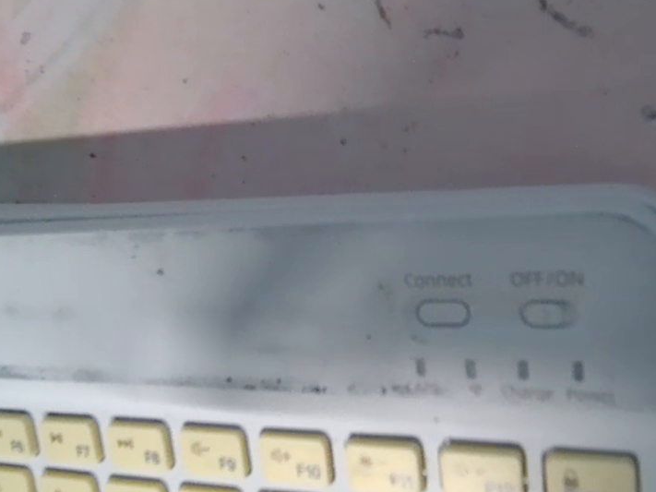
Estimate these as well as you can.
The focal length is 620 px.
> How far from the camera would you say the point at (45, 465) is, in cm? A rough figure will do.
Roughly 15 centimetres
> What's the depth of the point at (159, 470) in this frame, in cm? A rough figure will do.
Roughly 13 centimetres
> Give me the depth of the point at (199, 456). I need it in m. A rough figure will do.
Roughly 0.13 metres
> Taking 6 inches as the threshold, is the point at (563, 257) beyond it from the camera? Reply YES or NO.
NO
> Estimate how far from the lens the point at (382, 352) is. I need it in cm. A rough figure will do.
Roughly 11 centimetres
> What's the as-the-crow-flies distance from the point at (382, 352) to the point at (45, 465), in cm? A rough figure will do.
Roughly 8 centimetres
